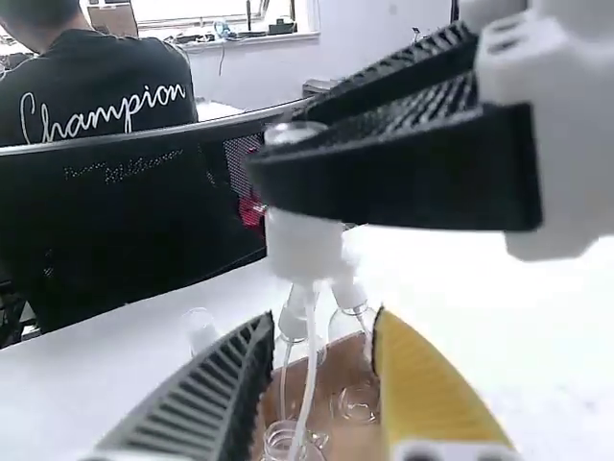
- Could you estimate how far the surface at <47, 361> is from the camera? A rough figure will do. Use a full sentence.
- The surface at <47, 361> lies at roughly 14 inches from the camera.
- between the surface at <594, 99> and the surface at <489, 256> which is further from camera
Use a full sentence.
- Of the surface at <594, 99> and the surface at <489, 256>, the one farther from the camera is the surface at <489, 256>.
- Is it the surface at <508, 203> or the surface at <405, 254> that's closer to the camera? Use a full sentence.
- Between the surface at <508, 203> and the surface at <405, 254>, the one that comes first in depth is the surface at <508, 203>.
